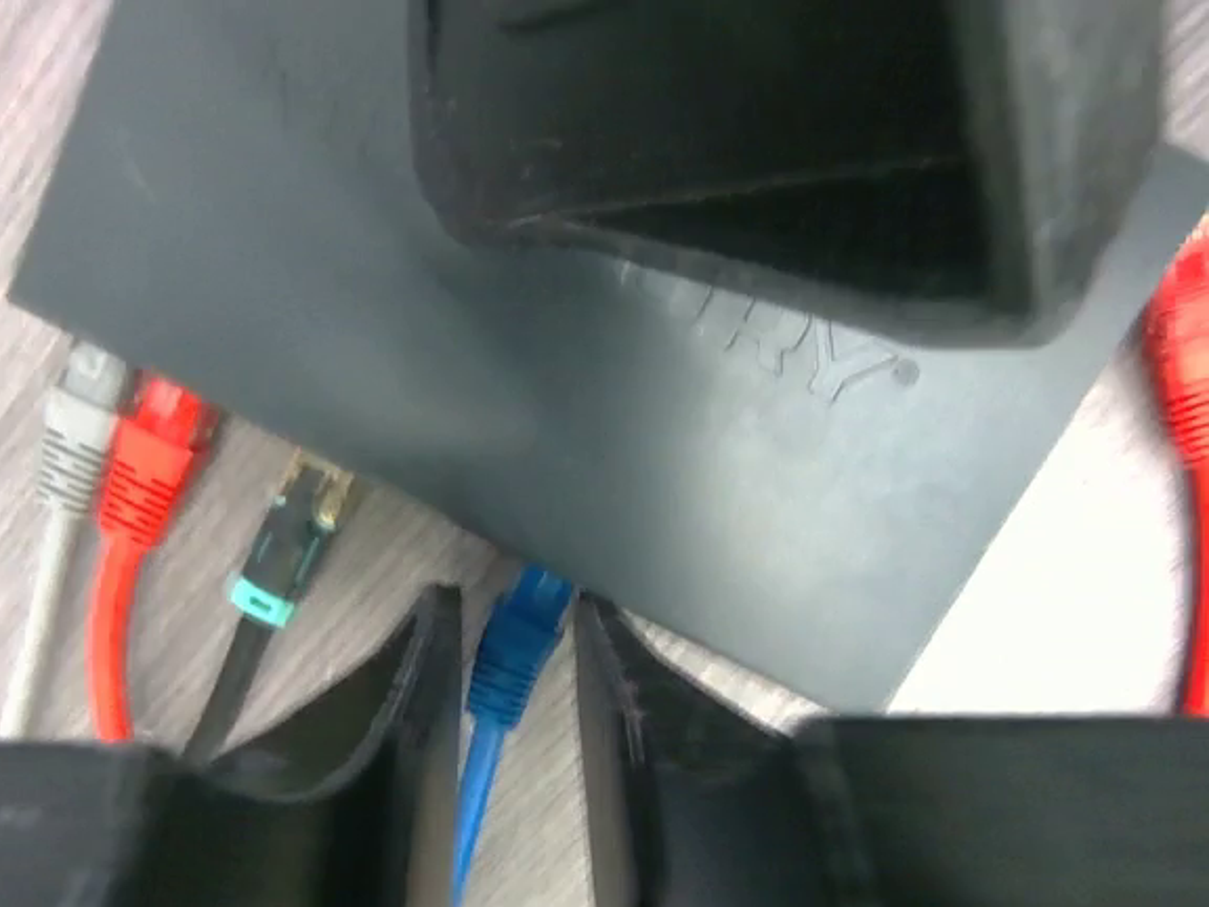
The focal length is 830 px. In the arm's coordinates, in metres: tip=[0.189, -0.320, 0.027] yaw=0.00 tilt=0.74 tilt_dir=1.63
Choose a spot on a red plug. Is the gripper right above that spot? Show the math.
Red plug: pixel (1178, 309)
Going straight down, the gripper lands at: (520, 609)
Error right in the picture ~ 0.112 m
Error up in the picture ~ 0.053 m
Picture right, in the arm's axes = (cos(yaw), sin(yaw)) = (cos(0.00), sin(0.00)) = (1.000, 0.000)
Picture up, in the arm's axes = (-sin(yaw), cos(yaw)) = (0.000, 1.000)
Move = error right * picture right + error up * picture up = 0.112 * (1.000, 0.000) + 0.053 * (0.000, 1.000) = (0.112, 0.053) m
Goal = tip + move = (0.189, -0.320) + (0.112, 0.053) = (0.301, -0.267) m
Length of the move = sqrt(0.112**2 + 0.053**2) = 0.124 m
Lined up (within 0.02 m)? 0.124 >= 0.02, so no
